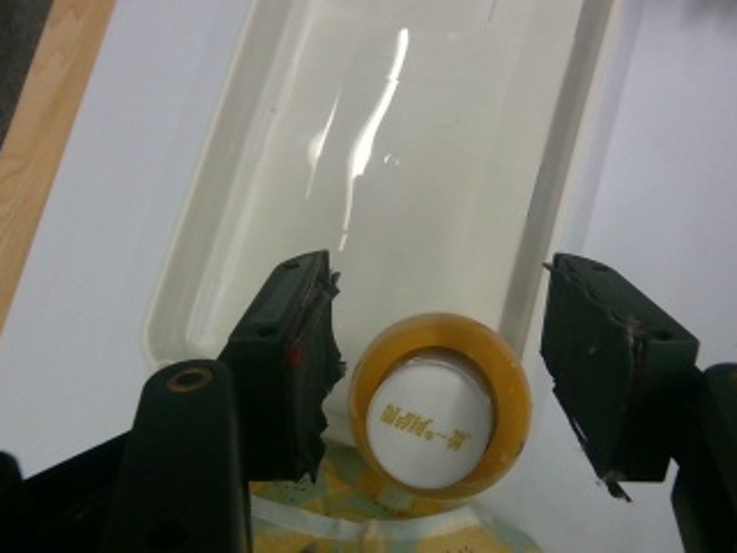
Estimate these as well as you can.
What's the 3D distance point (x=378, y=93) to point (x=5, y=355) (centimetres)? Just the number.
30

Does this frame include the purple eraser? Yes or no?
no

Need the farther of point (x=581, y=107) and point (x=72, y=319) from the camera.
point (x=72, y=319)

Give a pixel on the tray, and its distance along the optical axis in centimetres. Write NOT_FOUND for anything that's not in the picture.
(x=249, y=197), 32 centimeters

